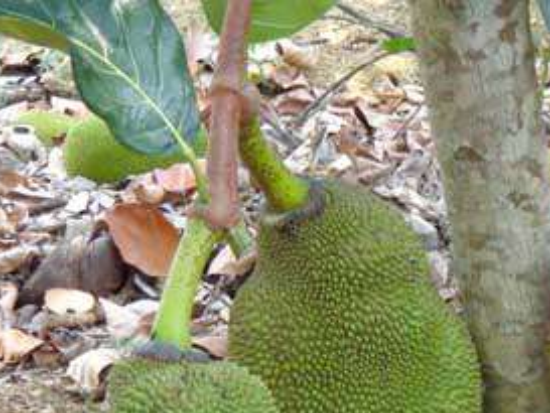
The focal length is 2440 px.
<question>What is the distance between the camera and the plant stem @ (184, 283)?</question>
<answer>153 cm</answer>
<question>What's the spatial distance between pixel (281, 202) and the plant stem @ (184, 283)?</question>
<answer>12 cm</answer>
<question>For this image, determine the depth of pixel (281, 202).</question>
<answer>162 cm</answer>
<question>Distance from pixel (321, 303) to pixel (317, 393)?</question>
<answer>6 cm</answer>
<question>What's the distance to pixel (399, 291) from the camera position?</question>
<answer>165 cm</answer>
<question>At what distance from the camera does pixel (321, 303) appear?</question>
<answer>163 cm</answer>
